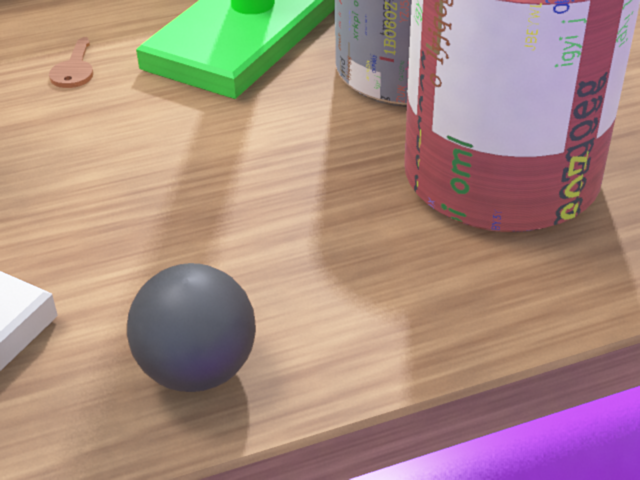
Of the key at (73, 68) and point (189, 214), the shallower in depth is point (189, 214).
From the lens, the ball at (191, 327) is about thirty-two centimetres away.
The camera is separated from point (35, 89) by forty-nine centimetres.
